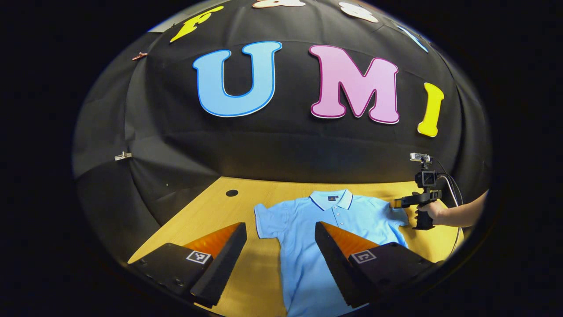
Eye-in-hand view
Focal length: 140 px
Q: Compute the depth of the spot at pixel (333, 218) in camera coordinates.
A: 0.39 m
Q: which is nearer, the spot at pixel (393, 164) or the spot at pixel (327, 95)
A: the spot at pixel (327, 95)
Q: Checking: how far is the spot at pixel (178, 104) from my camera right now?
A: 0.41 m
Q: Can you tell how far the spot at pixel (306, 188) is from the camera?
A: 0.56 m
Q: The spot at pixel (195, 134) — depth?
A: 0.48 m
